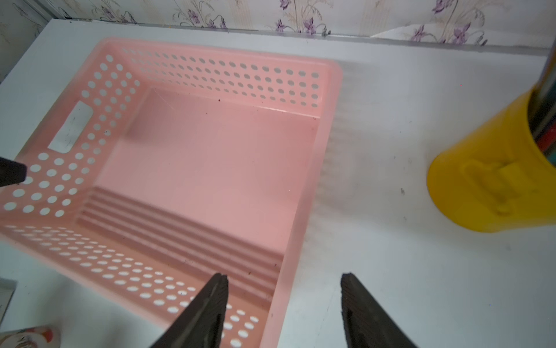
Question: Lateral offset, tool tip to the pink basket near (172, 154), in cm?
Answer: Left: 16.3 cm.

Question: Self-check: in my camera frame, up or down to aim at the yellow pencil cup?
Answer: Up.

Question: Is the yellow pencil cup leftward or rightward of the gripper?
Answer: Right.

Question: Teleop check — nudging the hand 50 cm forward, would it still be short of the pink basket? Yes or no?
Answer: No.

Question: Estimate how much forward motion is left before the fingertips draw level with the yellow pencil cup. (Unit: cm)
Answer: 6.6 cm.

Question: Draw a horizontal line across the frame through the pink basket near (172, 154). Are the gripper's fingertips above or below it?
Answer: Below.

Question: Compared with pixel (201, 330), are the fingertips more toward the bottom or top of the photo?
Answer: Top.

